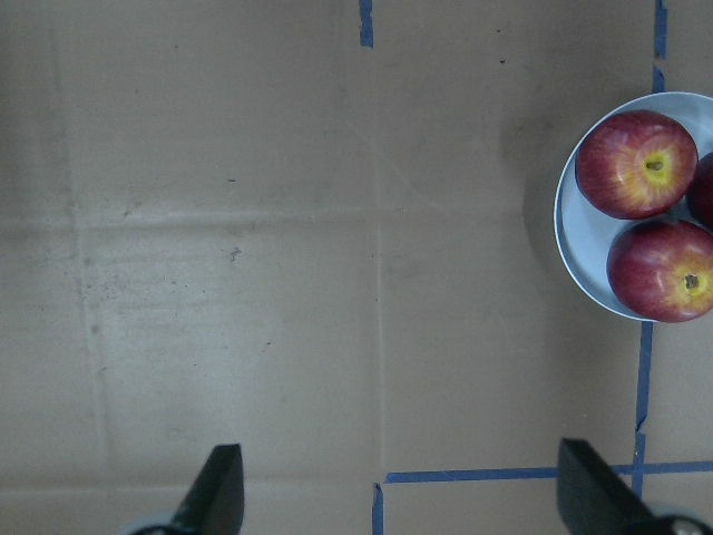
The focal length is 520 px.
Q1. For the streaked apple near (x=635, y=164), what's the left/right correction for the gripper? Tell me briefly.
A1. Close to 17.5 cm to the right.

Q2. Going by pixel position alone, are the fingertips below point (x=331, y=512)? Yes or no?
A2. No.

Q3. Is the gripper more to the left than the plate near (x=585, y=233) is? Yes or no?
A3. Yes.

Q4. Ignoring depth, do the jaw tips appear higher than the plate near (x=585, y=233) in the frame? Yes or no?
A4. No.

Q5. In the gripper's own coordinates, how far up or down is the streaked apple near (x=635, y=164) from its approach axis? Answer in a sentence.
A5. Move the gripper 10.9 cm up.

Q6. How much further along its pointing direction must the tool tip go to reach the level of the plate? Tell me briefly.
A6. Approximately 26.7 cm.

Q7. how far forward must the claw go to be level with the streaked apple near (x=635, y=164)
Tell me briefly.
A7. 20.5 cm along the approach axis.

